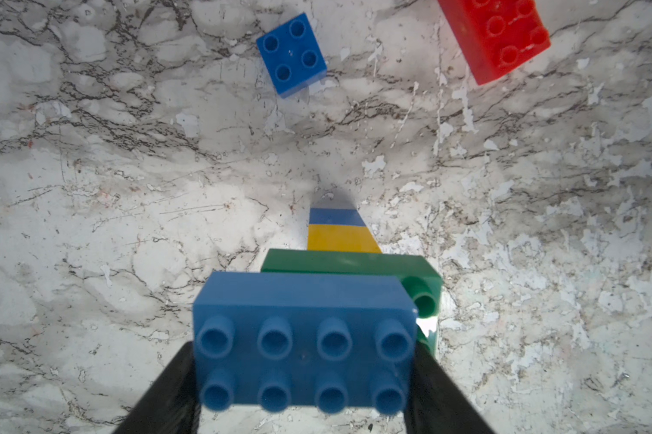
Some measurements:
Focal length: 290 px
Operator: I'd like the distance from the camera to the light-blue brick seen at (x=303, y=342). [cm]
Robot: 8.0
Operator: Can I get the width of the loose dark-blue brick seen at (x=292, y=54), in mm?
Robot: 31
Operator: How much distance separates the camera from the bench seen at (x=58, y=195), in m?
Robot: 0.207
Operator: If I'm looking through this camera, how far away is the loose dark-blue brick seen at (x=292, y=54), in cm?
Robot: 16.1
